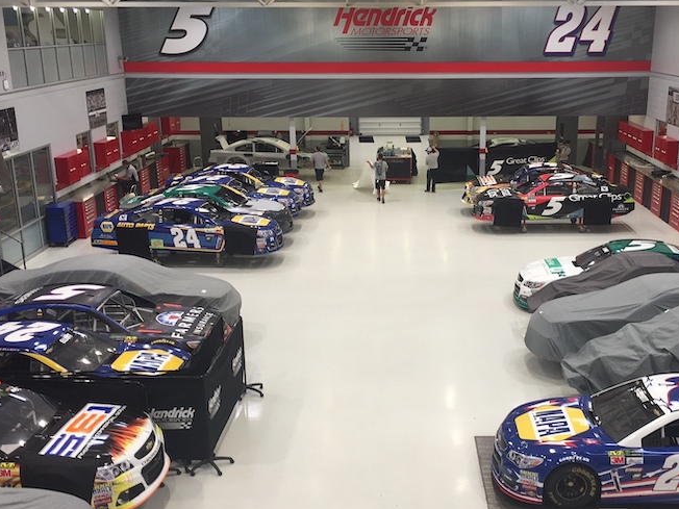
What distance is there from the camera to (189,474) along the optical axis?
755cm

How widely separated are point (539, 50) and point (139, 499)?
682 inches

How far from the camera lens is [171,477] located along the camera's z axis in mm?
7517

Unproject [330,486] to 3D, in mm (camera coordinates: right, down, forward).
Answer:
(-80, 2233, 7291)

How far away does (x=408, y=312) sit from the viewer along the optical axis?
1181 cm

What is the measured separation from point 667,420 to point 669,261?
4984mm

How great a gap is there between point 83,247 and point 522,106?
12035 mm

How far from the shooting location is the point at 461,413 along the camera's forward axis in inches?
338

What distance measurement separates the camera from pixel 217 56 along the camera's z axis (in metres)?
21.1

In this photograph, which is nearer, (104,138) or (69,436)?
(69,436)

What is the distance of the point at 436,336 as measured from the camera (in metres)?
10.8

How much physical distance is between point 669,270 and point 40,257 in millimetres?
12154

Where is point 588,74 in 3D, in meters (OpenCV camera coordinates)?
(6.89, -4.98, 20.34)

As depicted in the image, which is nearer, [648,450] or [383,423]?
[648,450]

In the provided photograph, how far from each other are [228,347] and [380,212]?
36.4 feet

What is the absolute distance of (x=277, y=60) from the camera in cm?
2096

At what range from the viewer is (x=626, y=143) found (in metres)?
21.5

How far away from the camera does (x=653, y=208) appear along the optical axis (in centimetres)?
1848

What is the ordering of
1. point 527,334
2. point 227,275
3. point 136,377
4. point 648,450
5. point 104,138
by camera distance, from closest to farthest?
point 648,450, point 136,377, point 527,334, point 227,275, point 104,138

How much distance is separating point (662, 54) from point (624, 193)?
17.3 feet

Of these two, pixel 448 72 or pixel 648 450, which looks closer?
pixel 648 450

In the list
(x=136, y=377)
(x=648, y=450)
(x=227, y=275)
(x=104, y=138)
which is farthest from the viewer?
(x=104, y=138)

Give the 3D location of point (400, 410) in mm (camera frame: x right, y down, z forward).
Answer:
(709, 1809, 8716)
